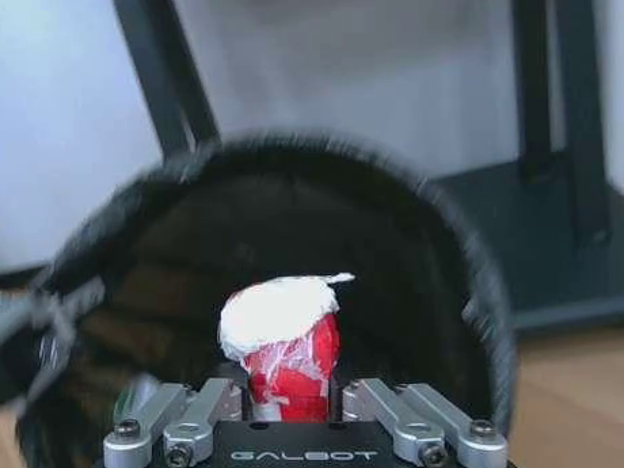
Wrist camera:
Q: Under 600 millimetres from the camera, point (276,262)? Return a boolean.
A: true
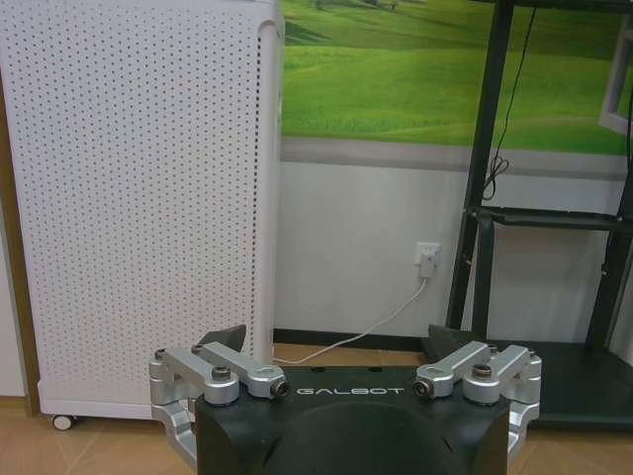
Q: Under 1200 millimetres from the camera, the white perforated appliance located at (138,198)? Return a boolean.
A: true
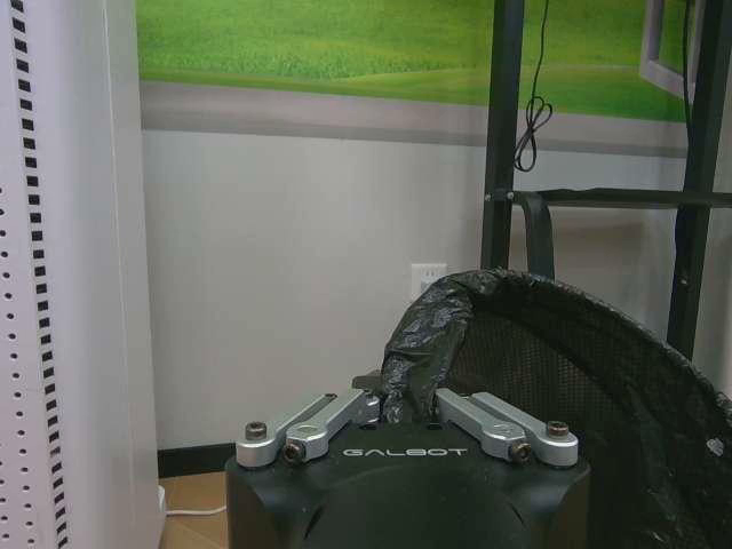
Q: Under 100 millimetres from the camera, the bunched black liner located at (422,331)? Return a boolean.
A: false
